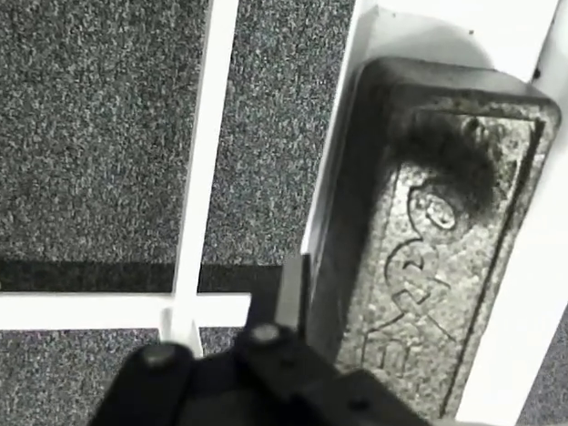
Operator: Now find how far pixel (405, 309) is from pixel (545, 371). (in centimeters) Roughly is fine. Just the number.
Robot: 146
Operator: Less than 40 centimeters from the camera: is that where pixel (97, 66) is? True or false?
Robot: False
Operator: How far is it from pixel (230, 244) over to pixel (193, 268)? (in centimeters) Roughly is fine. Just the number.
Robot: 18
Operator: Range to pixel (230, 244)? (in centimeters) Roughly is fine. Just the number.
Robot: 110
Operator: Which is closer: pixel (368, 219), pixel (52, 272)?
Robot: pixel (368, 219)
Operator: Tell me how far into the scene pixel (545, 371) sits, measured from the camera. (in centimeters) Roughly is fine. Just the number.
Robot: 147
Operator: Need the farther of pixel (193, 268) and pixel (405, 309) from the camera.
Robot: pixel (193, 268)
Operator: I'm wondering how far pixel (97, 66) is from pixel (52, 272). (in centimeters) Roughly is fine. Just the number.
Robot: 35
